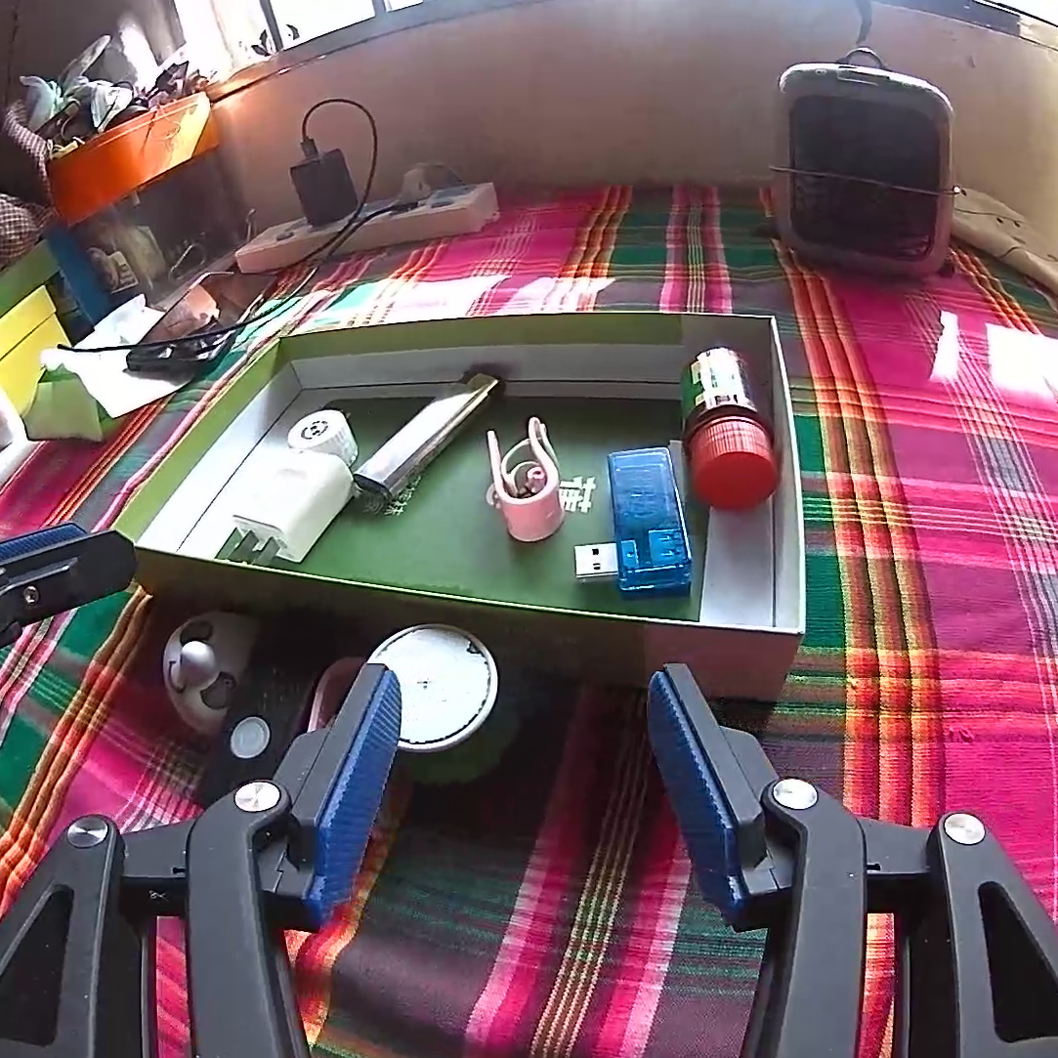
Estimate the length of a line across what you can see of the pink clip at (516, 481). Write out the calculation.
True size ≈ 2.3 cm
Endpoints: (490, 484), (559, 477)
Size in pixels = √((559 − 490)² + (484 − 477)²) = 69 px
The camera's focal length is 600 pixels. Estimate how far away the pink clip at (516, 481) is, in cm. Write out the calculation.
Depth = focal length × true size / size in pixels = 600 × 2.3 / 69 = 20.0 cm
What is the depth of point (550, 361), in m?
0.26
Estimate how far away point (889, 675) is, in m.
0.15
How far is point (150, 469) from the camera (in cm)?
29.9
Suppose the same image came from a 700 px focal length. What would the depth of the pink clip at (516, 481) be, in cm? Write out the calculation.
Depth = focal length × true size / size in pixels = 700 × 2.3 / 69 = 23.3 cm
